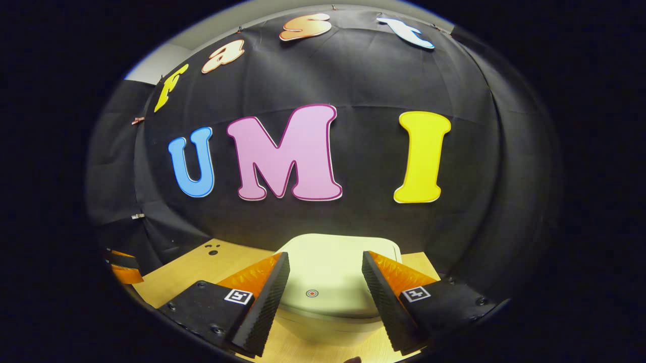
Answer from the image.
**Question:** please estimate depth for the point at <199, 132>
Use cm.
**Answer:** approx. 43.7cm

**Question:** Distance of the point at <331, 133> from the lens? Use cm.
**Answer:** approx. 40.4cm

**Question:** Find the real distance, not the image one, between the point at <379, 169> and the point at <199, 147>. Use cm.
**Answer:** approx. 62.8cm

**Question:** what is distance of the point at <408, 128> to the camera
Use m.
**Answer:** approx. 0.358m

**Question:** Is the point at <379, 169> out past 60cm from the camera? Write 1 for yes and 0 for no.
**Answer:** 0

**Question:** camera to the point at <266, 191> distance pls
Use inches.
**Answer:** approx. 19.6in

